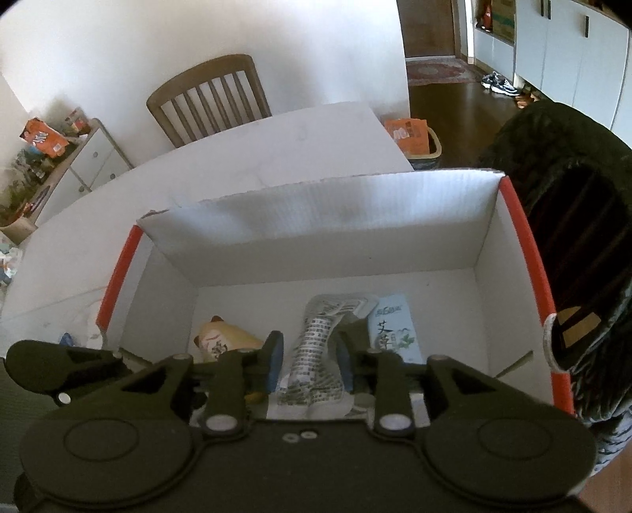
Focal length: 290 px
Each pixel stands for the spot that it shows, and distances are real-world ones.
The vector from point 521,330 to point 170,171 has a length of 53.5 cm.
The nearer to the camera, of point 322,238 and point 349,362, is point 349,362.
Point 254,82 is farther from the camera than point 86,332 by 56.3 cm.
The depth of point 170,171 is 46.2 cm.
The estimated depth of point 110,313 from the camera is 17.9 cm.
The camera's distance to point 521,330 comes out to 13.1 cm.
